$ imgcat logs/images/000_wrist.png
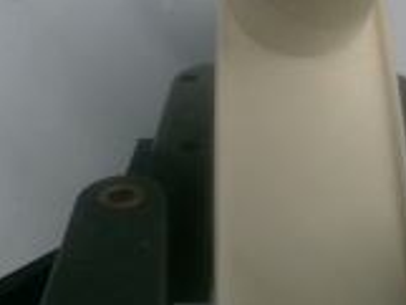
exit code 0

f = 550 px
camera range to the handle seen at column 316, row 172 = 8.0 centimetres.
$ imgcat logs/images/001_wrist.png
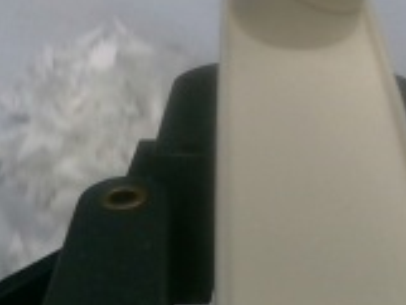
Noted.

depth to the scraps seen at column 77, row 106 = 24.9 centimetres.
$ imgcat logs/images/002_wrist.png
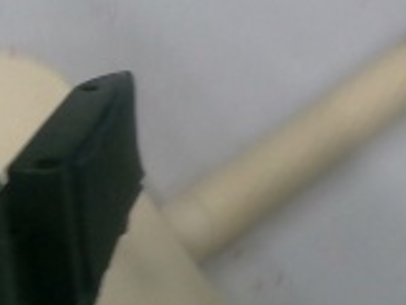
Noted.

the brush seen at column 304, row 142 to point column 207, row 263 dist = 5.5 centimetres.
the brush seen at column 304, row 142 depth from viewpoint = 19.6 centimetres.
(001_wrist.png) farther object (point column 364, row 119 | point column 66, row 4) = Point column 66, row 4.
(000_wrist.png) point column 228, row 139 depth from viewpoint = 8.3 centimetres.
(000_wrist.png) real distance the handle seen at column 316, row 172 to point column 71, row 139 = 8.6 centimetres.
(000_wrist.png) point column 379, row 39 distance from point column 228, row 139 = 3.3 centimetres.
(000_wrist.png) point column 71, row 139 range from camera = 14.8 centimetres.
